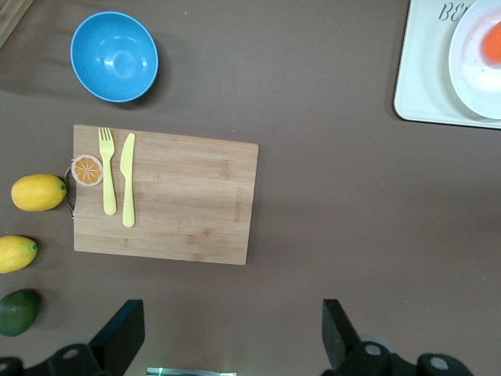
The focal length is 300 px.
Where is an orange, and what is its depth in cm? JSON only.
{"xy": [86, 166], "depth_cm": 54.0}
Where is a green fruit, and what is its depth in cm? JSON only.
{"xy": [19, 305], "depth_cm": 55.3}
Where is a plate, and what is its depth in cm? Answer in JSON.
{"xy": [475, 77], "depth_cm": 56.6}
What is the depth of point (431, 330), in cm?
66.9
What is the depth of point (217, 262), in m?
0.596
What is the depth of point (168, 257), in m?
0.587
